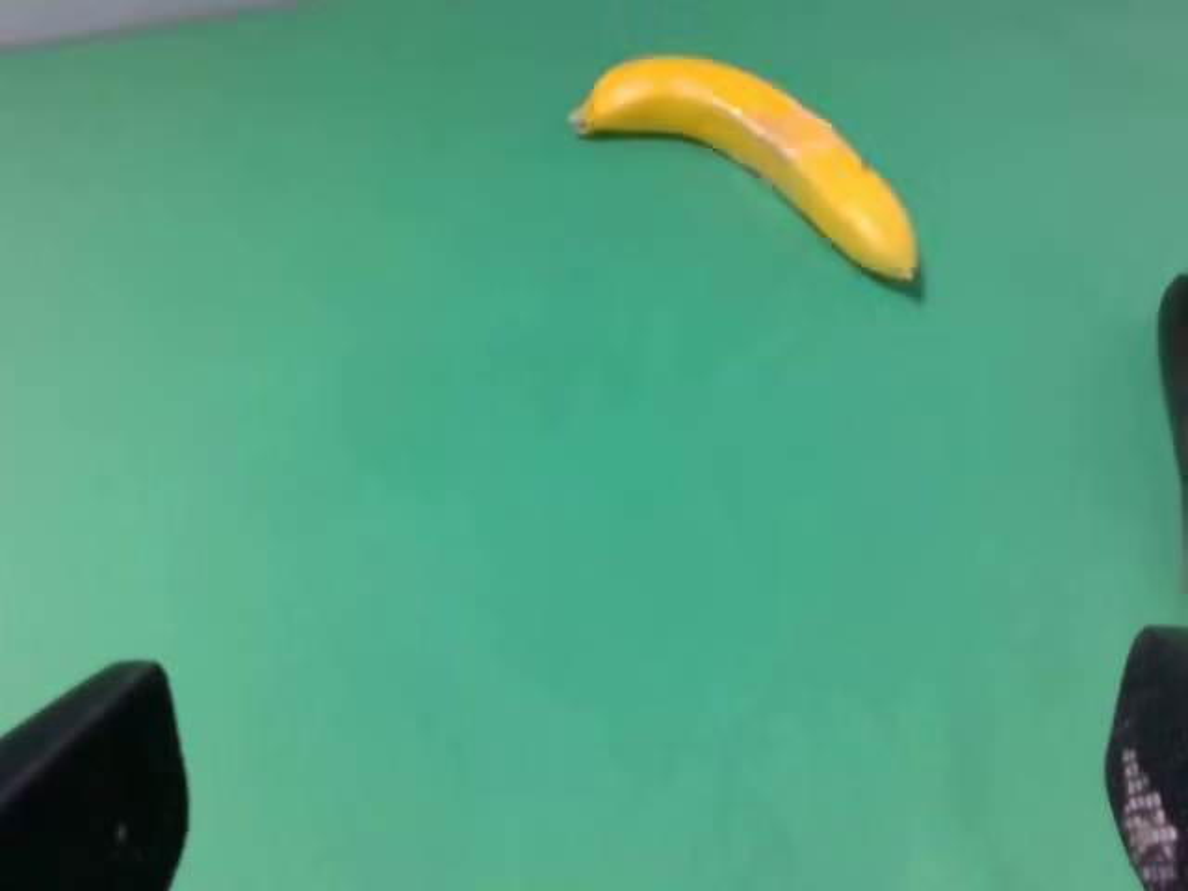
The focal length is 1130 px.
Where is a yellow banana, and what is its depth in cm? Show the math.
Pixel: (760, 151)
Opposite edges: (604, 75), (913, 221)
Size in pixels = √((913 - 604)² + (221 - 75)²) = 342 px
True size ≈ 16.8 cm
Distance = focal length × true size / size in pixels = 1130 × 16.8 / 342 = 55.5 cm
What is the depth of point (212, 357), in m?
0.471
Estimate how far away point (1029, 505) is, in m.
0.450
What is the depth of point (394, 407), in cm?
46.2
